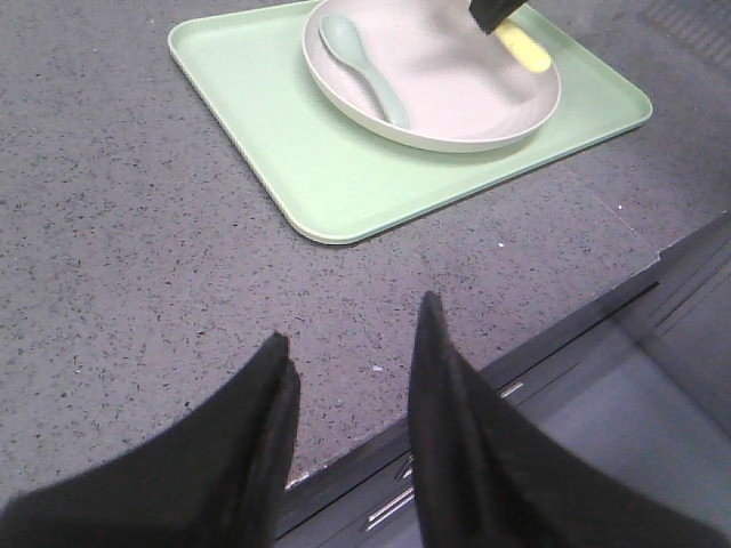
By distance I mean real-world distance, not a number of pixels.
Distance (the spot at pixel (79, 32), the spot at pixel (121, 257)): 0.24 m
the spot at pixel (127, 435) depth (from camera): 0.28 m
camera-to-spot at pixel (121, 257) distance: 0.34 m
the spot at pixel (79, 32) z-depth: 0.47 m
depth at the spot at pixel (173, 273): 0.34 m
